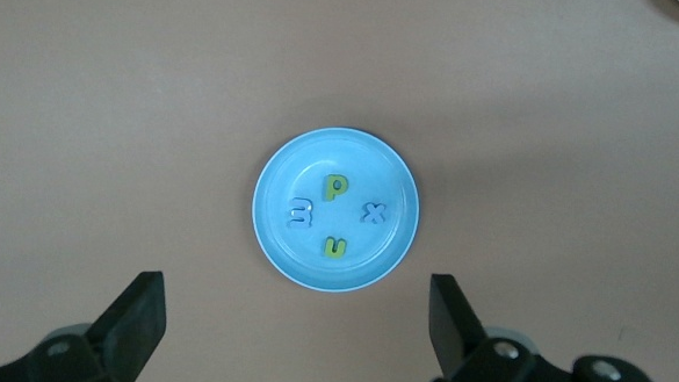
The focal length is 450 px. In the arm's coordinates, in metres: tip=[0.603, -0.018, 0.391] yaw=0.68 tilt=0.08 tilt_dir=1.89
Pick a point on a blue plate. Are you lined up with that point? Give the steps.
Blue plate: at (336, 206)
Going straight down, the gripper lands at: (308, 176)
Gap right in the picture ≈ 0.033 m
Gap up in the picture ≈ -0.038 m
Picture right, in the arm's axes = (cos(yaw), sin(yaw)) = (cos(0.68), sin(0.68)) = (0.778, 0.629)
Picture up, in the arm's axes = (-sin(yaw), cos(yaw)) = (-0.629, 0.778)
Move = gap right * picture right + gap up * picture up = 0.033 * (0.778, 0.629) + (-0.038) * (-0.629, 0.778) = (0.050, -0.009) m
Target = tip + move = (0.603, -0.018) + (0.050, -0.009) = (0.653, -0.027) m
Distance to move = sqrt(0.050^2 + (-0.009)^2) = 0.051 m
Lined up (within 0.02 m)? 0.051 >= 0.02, so no
